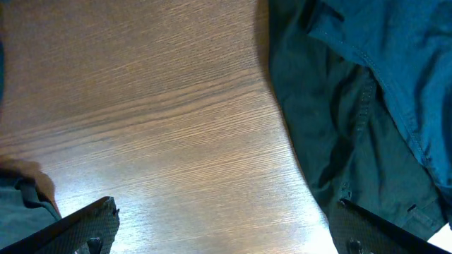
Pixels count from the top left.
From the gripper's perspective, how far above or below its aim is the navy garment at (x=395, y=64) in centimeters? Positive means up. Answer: 3.8
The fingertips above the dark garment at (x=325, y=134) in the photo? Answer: no
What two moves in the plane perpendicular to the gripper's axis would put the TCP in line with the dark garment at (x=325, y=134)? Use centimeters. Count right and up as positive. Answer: (10.4, -3.5)
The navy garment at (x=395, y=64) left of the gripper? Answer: no
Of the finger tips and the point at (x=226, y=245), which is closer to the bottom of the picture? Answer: the point at (x=226, y=245)
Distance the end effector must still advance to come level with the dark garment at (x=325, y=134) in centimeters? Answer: 14.1
